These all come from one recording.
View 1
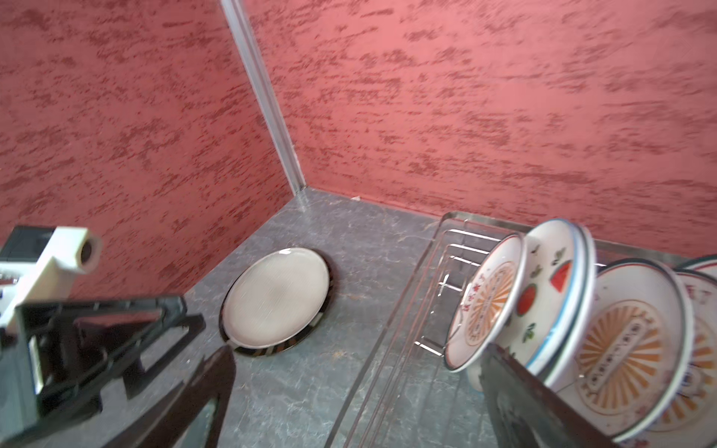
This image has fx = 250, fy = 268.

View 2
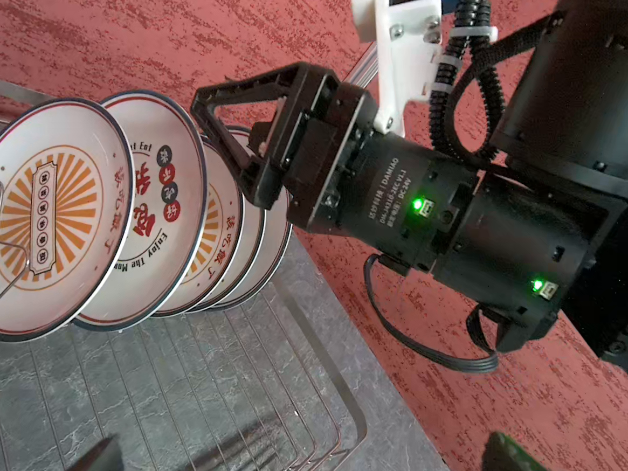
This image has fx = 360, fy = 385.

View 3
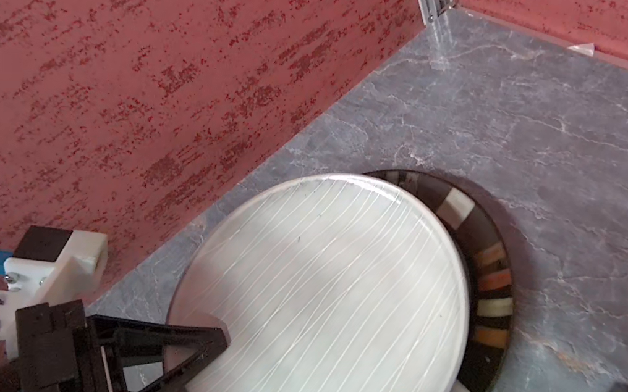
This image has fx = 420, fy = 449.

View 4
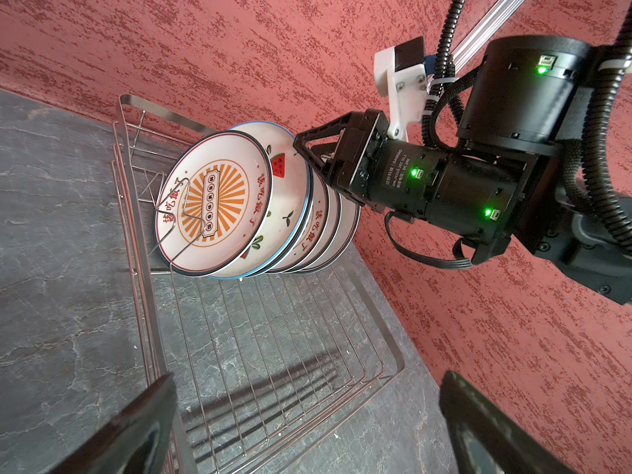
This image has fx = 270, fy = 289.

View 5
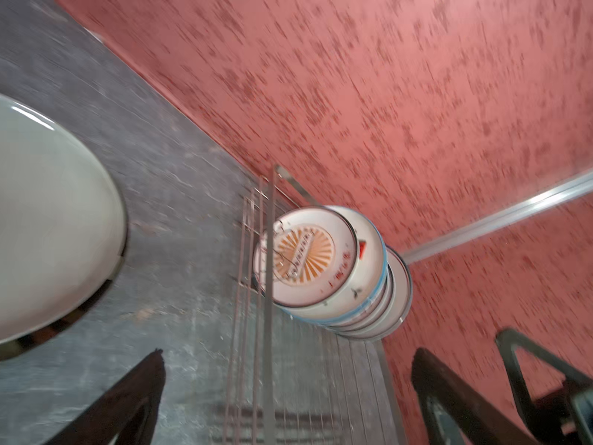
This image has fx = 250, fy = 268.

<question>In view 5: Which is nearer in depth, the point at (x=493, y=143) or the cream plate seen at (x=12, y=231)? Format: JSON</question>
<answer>{"estimate": "cream plate seen at (x=12, y=231)"}</answer>
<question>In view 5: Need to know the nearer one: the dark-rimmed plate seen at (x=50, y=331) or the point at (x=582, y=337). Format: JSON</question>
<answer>{"estimate": "dark-rimmed plate seen at (x=50, y=331)"}</answer>
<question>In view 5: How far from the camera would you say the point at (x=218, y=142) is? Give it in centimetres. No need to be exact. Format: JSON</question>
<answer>{"estimate_cm": 56}</answer>
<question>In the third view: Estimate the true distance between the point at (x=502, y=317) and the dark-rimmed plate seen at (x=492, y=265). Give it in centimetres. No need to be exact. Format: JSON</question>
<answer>{"estimate_cm": 4}</answer>
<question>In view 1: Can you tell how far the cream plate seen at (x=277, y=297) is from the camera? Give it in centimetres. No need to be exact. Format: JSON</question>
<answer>{"estimate_cm": 48}</answer>
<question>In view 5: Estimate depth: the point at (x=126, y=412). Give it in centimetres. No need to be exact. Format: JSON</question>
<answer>{"estimate_cm": 7}</answer>
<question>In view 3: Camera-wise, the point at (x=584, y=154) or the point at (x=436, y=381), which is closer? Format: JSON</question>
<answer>{"estimate": "point at (x=436, y=381)"}</answer>
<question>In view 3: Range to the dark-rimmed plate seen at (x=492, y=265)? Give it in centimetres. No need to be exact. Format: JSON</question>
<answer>{"estimate_cm": 29}</answer>
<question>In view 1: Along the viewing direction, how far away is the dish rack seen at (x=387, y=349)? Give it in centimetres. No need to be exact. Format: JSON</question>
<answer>{"estimate_cm": 39}</answer>
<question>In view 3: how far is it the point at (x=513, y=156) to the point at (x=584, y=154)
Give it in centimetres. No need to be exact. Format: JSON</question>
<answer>{"estimate_cm": 6}</answer>
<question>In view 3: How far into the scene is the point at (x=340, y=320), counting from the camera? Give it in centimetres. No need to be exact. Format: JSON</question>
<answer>{"estimate_cm": 31}</answer>
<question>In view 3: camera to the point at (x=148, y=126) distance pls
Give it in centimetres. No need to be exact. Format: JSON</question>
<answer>{"estimate_cm": 48}</answer>
